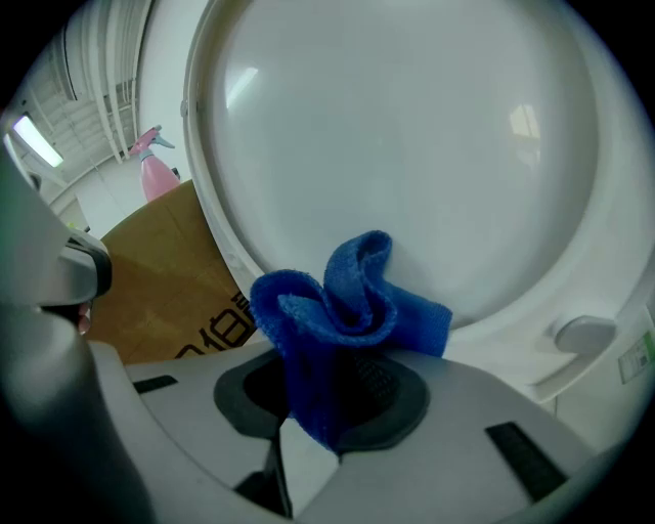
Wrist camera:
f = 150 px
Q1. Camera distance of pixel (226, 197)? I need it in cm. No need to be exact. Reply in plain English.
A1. I'd say 14 centimeters.

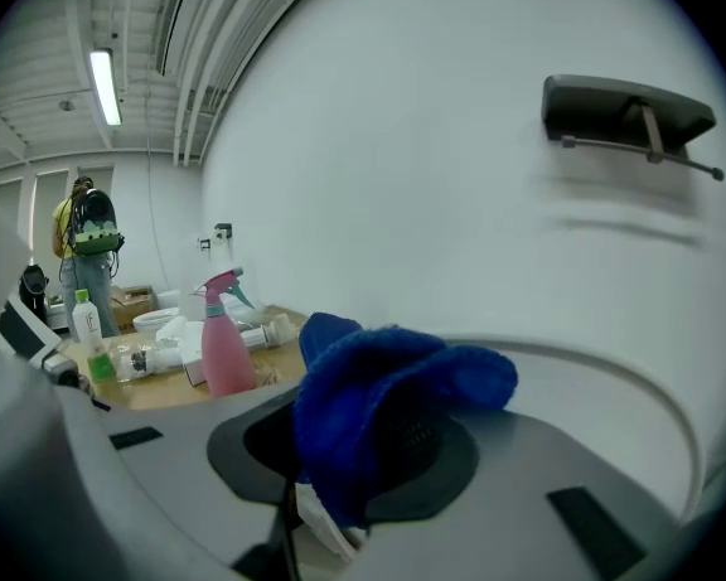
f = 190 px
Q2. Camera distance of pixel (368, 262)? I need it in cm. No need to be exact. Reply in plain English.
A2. I'd say 44 centimeters.

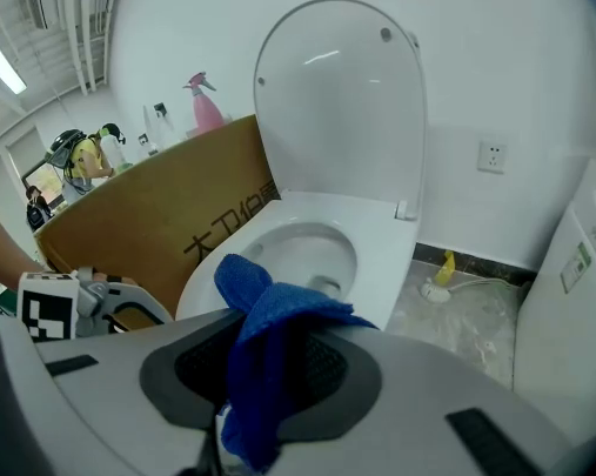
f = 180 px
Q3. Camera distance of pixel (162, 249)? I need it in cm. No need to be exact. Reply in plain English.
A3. I'd say 31 centimeters.

